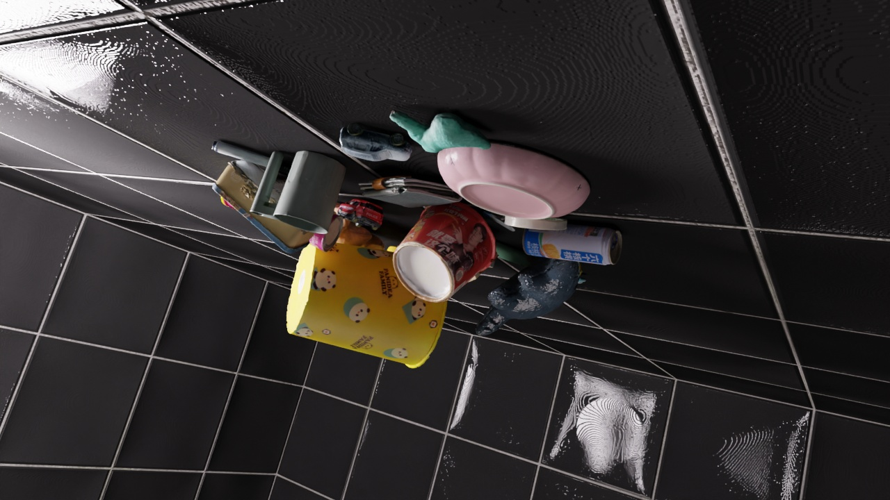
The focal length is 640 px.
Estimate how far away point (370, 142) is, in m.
0.76
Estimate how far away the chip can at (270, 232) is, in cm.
112.1
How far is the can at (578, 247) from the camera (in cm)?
92.6
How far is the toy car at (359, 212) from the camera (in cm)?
113.1
